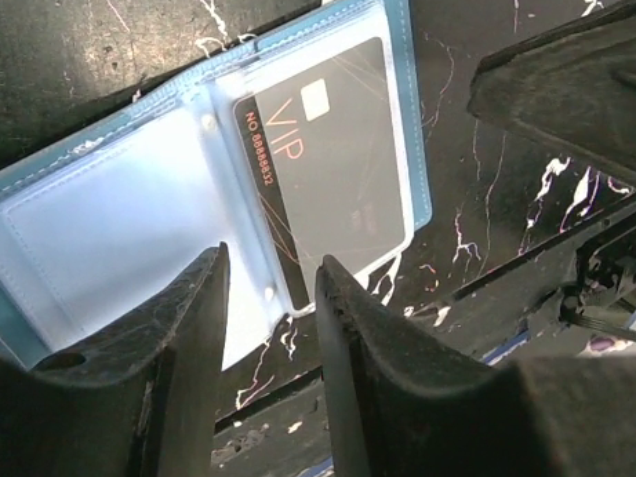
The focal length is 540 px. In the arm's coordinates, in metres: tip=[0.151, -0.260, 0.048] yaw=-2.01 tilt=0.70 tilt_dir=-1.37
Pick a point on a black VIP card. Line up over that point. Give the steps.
Black VIP card: at (316, 130)
Going straight down, the gripper lands at: (225, 225)
Error right in the picture ≈ 0.031 m
Error up in the picture ≈ 0.027 m
Picture right, in the arm's axes = (cos(yaw), sin(yaw)) = (cos(-2.01), sin(-2.01)) = (-0.425, -0.905)
Picture up, in the arm's axes = (-sin(yaw), cos(yaw)) = (0.905, -0.425)
Move = error right × picture right + error up × picture up = 0.031 × (-0.425, -0.905) + 0.027 × (0.905, -0.425) = (0.011, -0.040) m
New position = tip + move = (0.151, -0.260) + (0.011, -0.040) = (0.162, -0.300) m
Length of the move = √(0.011² + (-0.040)²) = 0.041 m
Lined up before moving (within 0.02 m)? 0.041 ≥ 0.02, so no
